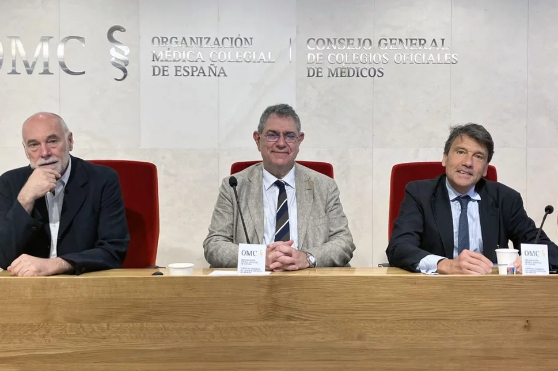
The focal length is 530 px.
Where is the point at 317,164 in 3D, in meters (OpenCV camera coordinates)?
(0.22, -0.12, 3.00)

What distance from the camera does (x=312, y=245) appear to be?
2552 mm

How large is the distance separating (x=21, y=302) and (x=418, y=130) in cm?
300

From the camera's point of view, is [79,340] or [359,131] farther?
[359,131]

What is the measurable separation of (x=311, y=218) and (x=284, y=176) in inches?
10.5

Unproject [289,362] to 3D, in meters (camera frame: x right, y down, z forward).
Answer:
(0.03, 0.53, 1.57)

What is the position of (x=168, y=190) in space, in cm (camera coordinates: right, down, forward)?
(-81, 4, 388)

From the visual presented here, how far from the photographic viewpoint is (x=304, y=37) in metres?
3.80

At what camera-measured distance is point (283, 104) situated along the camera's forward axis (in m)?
2.69

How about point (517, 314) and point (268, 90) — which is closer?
point (517, 314)

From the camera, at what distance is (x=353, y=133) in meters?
3.86

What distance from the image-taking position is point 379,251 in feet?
13.0

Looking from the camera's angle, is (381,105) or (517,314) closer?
(517,314)

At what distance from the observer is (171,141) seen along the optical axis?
12.5 ft

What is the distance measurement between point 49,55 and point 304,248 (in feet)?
7.93

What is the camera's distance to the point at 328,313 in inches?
63.2

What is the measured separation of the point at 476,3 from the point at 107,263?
318cm

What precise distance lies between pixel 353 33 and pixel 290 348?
2.79 meters

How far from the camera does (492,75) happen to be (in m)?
3.86

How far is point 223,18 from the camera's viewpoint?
379 cm

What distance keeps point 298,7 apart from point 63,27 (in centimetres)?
166
